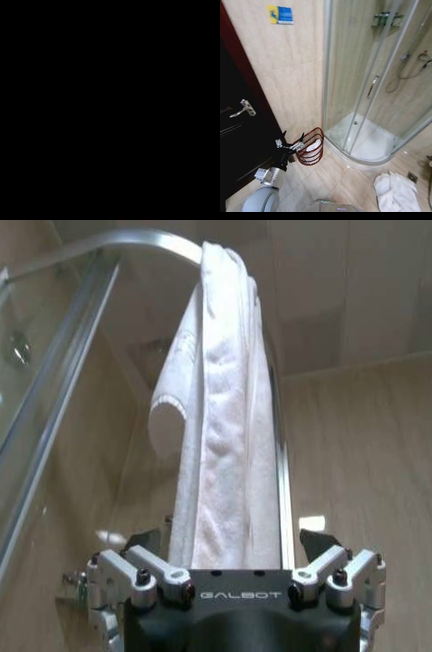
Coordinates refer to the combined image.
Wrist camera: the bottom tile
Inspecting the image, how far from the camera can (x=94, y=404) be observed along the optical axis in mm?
1406

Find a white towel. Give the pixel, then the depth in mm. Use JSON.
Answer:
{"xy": [223, 436], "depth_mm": 491}

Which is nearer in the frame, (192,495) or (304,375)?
(192,495)

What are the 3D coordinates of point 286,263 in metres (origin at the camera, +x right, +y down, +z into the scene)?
(0.295, -0.547, 1.243)

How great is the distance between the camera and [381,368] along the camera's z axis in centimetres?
148.5

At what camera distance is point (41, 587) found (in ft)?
3.392

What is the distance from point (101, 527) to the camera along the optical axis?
1.382 m

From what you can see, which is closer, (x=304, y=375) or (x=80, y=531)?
(x=80, y=531)

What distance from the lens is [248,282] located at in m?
0.826

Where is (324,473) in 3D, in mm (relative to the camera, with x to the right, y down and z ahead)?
(480, 124, 1294)

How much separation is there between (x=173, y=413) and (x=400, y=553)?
96.5 cm

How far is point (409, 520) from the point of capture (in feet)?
3.657

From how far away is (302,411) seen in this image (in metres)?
1.485

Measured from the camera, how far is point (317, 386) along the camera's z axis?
5.037 feet

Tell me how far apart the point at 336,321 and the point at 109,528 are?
1322mm

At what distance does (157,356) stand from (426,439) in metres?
1.189

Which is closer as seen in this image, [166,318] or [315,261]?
[315,261]

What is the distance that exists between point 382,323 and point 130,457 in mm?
1371
